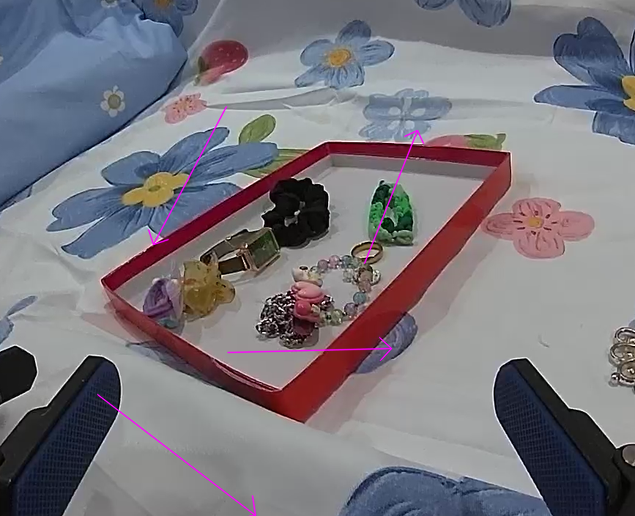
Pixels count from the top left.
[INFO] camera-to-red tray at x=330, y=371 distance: 214 millimeters
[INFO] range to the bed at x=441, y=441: 180 millimeters
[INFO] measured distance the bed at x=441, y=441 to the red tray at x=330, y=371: 63 millimeters
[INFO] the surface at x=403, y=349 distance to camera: 236 millimeters
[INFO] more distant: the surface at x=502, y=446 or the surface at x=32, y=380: The surface at x=502, y=446
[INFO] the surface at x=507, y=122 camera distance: 430 millimeters
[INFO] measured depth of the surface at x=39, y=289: 355 millimeters
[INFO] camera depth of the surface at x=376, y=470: 146 millimeters
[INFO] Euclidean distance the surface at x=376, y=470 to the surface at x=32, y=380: 134 millimeters
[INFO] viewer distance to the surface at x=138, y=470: 164 millimeters
